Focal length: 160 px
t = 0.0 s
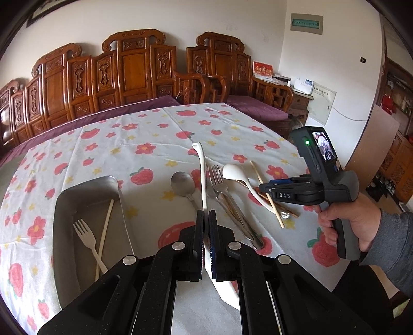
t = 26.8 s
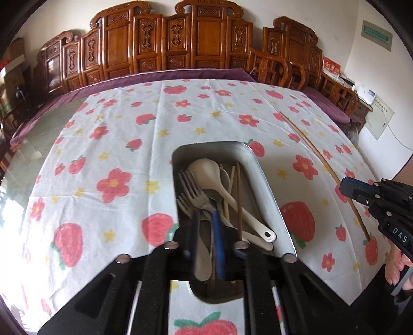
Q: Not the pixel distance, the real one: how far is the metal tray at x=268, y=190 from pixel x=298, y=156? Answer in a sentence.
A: Pixel x=298, y=156 lies at a distance from the metal tray at x=268, y=190 of about 7.4 inches.
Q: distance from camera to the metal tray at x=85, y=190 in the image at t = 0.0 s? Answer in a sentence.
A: The distance between the lens and the metal tray at x=85, y=190 in the image at t = 0.0 s is 8.4 inches.
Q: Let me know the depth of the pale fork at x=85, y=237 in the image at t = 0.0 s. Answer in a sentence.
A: The photo places the pale fork at x=85, y=237 in the image at t = 0.0 s at a depth of 7.0 inches.
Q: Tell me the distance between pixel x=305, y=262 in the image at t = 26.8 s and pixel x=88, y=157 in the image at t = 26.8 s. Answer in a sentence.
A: The distance separating pixel x=305, y=262 in the image at t = 26.8 s and pixel x=88, y=157 in the image at t = 26.8 s is roughly 17.9 inches.
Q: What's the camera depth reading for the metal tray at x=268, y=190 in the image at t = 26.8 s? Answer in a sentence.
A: Relative to the camera, the metal tray at x=268, y=190 in the image at t = 26.8 s sits at a depth of 7.8 inches.
